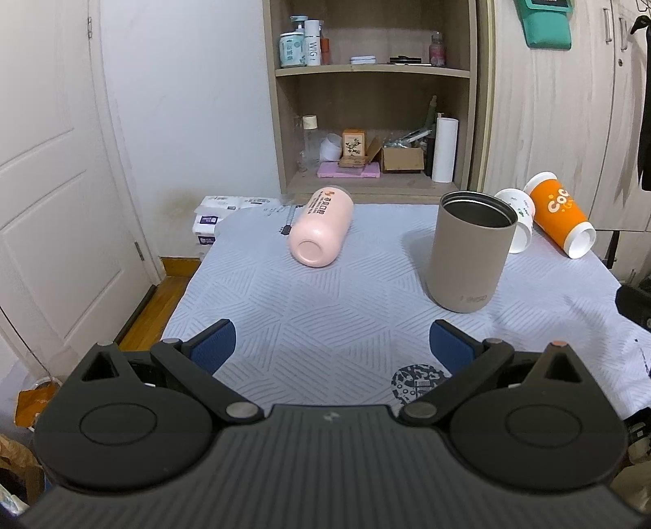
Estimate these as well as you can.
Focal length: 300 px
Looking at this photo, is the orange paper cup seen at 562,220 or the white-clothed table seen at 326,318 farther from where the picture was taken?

orange paper cup

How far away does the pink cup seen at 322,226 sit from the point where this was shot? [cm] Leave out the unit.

33

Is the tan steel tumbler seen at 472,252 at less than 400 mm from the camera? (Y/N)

Y

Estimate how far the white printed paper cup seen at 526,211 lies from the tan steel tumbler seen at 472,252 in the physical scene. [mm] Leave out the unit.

197

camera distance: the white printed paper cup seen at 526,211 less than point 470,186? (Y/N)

Y

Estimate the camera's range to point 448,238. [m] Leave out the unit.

0.26

